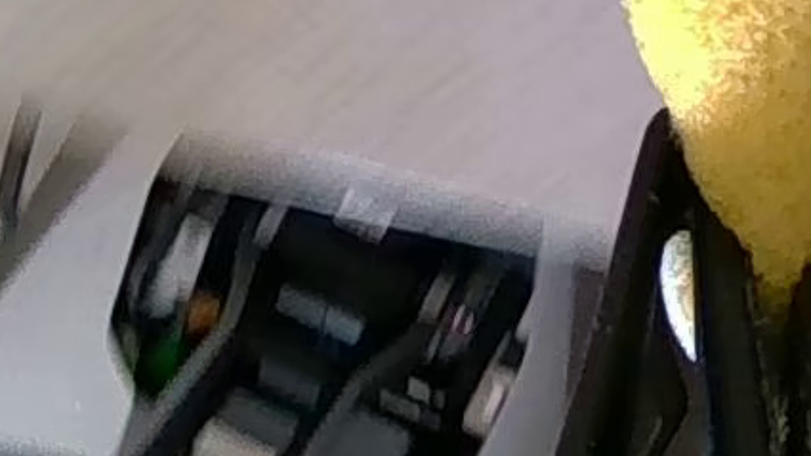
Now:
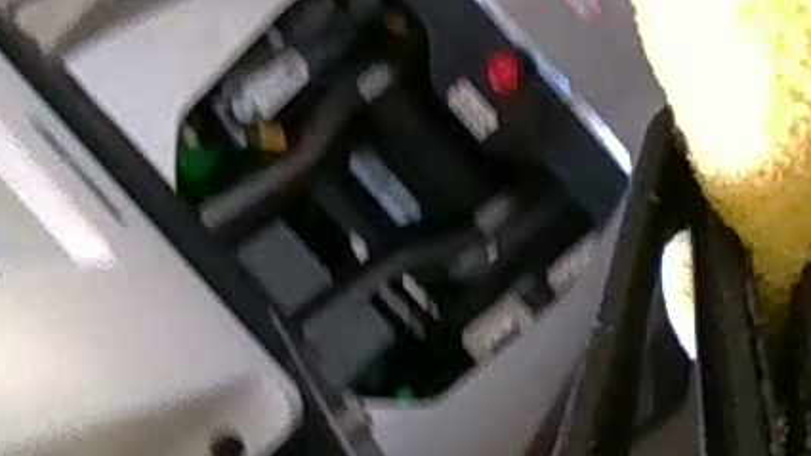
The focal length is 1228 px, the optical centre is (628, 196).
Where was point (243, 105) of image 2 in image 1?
[163, 291]
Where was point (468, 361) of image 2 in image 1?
[476, 440]
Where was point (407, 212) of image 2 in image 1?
[351, 330]
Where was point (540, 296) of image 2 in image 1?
[516, 356]
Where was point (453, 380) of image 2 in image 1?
out of view
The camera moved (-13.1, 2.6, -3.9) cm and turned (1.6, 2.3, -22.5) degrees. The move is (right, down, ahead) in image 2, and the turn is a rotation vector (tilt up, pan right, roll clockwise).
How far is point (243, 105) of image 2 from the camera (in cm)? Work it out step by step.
Same point in image 1: (163, 291)
Lens distortion: small
With the camera's turn undone = (163, 291) rotated by (-1.6, -2.3, 22.5) degrees = (99, 128)
Parallax in x = 99 - 243 = -144 px
Pixels from centre = 99 - 628 = -529 px
Depth = (focal length * move right - pixels from centre * move ahead) / parallax = (1228 * (-13.1) - (-529) * (-3.9)) / (-144) = (-16086.8 - 2063.1) / (-144) = -18149.9 / (-144) = 126.0 cm
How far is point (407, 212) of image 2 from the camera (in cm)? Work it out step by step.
Same point in image 1: (351, 330)
Lens distortion: small
With the camera's turn undone = (351, 330) rotated by (-1.6, -2.3, 22.5) degrees = (262, 238)
Parallax in x = 262 - 407 = -145 px
Pixels from centre = 262 - 628 = -366 px
Depth = (focal length * move right - pixels from centre * move ahead) / parallax = (1228 * (-13.1) - (-366) * (-3.9)) / (-145) = (-16086.8 - 1427.4) / (-145) = -17514.2 / (-145) = 120.8 cm
